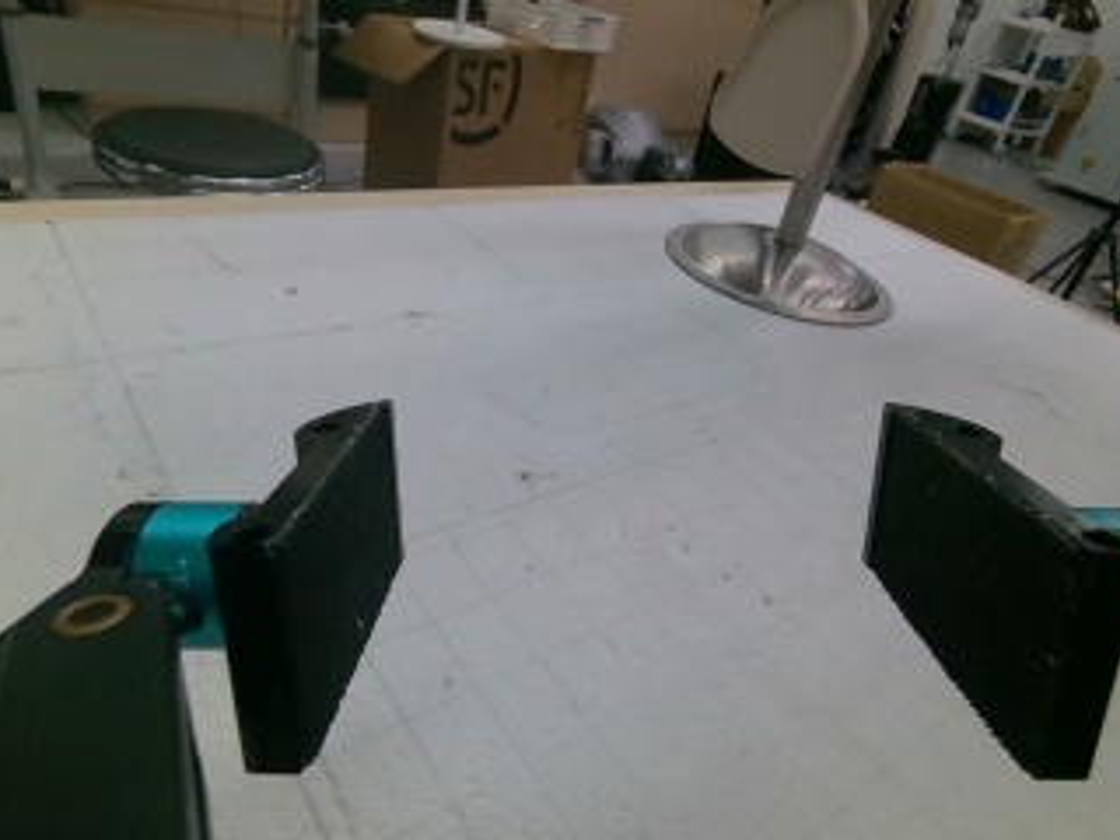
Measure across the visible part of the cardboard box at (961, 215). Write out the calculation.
Real size ≈ 45.1 cm
Endpoints: (876, 179), (1034, 246)
Size in pixels = √((1034 − 876)² + (246 − 179)²) = 172 px
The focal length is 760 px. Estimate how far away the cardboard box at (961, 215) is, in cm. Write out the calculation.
Depth = focal length × real size ÷ size in pixels = 760 × 45.1 ÷ 172 = 199.3 cm
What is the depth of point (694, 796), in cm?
17.9
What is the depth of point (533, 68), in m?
1.819
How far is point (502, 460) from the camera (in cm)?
27.1
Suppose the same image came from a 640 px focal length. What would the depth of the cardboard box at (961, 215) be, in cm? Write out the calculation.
Depth = focal length × real size ÷ size in pixels = 640 × 45.1 ÷ 172 = 167.8 cm
